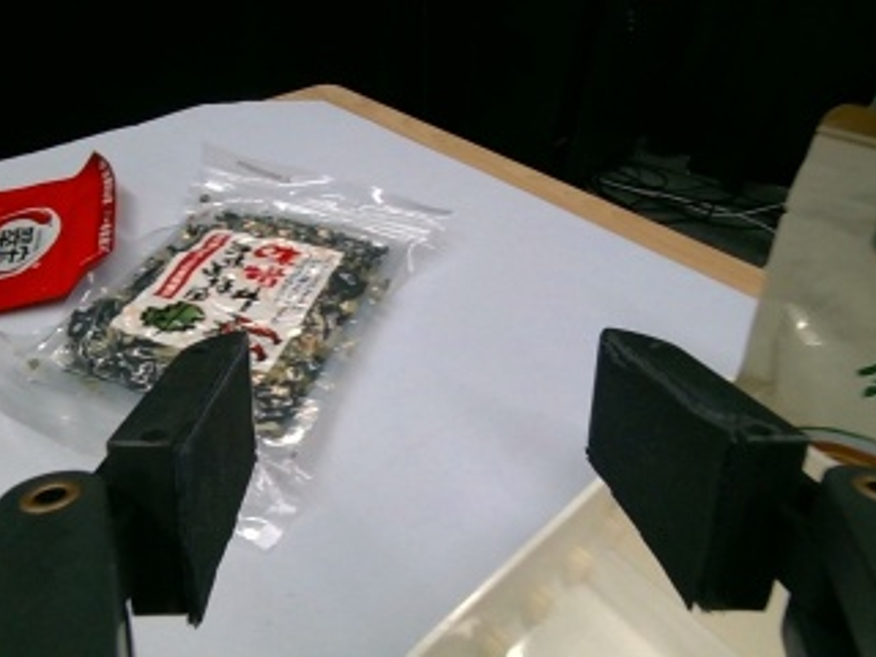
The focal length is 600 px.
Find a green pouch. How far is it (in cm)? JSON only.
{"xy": [874, 302], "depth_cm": 21.3}
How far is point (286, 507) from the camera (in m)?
0.270
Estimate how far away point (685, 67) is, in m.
1.887
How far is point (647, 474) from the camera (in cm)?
8.5
